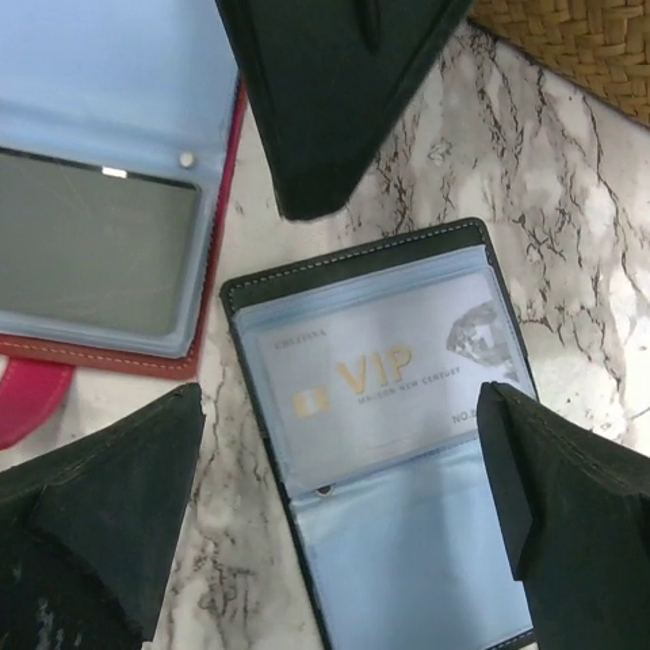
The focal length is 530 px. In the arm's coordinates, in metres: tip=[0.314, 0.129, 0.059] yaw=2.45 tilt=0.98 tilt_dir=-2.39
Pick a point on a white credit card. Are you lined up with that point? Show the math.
White credit card: at (375, 382)
Going straight down, the gripper lands at: (327, 395)
Error right in the picture ~ 0.017 m
Error up in the picture ~ 0.004 m
Picture right, in the arm's axes = (cos(yaw), sin(yaw)) = (cos(2.45), sin(2.45)) = (-0.770, 0.638)
Picture up, in the arm's axes = (-sin(yaw), cos(yaw)) = (-0.638, -0.770)
Move = error right * picture right + error up * picture up = 0.017 * (-0.770, 0.638) + 0.004 * (-0.638, -0.770) = (-0.016, 0.008) m
Target = tip + move = (0.314, 0.129) + (-0.016, 0.008) = (0.298, 0.137) m
Distance to move = sqrt((-0.016)**2 + 0.008**2) = 0.018 m
Lined up (within 0.02 m)? 0.018 < 0.02, so yes
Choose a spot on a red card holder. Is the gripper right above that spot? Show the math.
Red card holder: at (31, 386)
Going straight down, the gripper lands at: (327, 395)
Error right in the picture ~ -0.098 m
Error up in the picture ~ 0.005 m
Picture right, in the arm's axes = (cos(yaw), sin(yaw)) = (cos(2.45), sin(2.45)) = (-0.770, 0.638)
Picture up, in the arm's axes = (-sin(yaw), cos(yaw)) = (-0.638, -0.770)
Move = error right * picture right + error up * picture up = -0.098 * (-0.770, 0.638) + 0.005 * (-0.638, -0.770) = (0.072, -0.066) m
Target = tip + move = (0.314, 0.129) + (0.072, -0.066) = (0.386, 0.063) m
Distance to move = sqrt(0.072**2 + (-0.066)**2) = 0.098 m
Lined up (within 0.02 m)? 0.098 >= 0.02, so no
